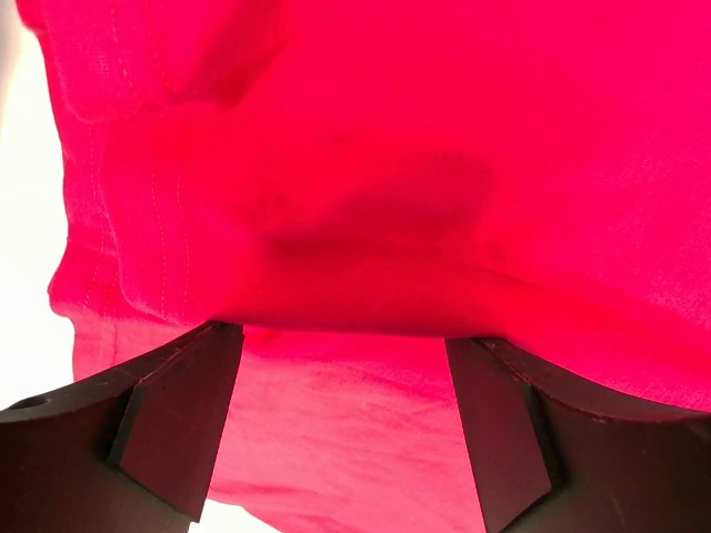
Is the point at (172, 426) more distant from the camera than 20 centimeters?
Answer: No
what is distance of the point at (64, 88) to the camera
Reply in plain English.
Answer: The depth is 13 centimeters.
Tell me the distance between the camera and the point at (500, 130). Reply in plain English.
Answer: 10 centimeters, roughly.
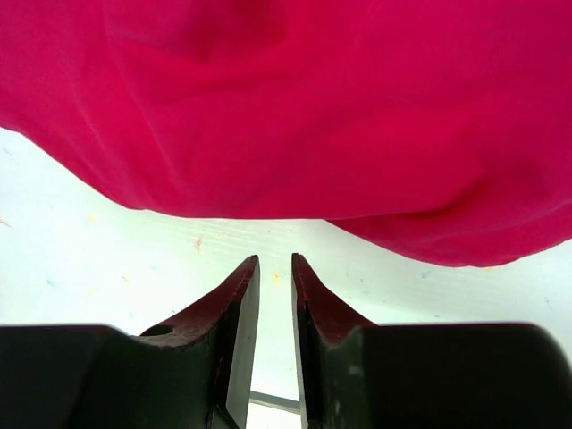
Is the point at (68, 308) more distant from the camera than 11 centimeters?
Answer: Yes
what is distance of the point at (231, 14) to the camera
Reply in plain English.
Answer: The depth is 14 centimeters.
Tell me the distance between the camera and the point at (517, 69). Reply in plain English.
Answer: 13 centimeters, roughly.
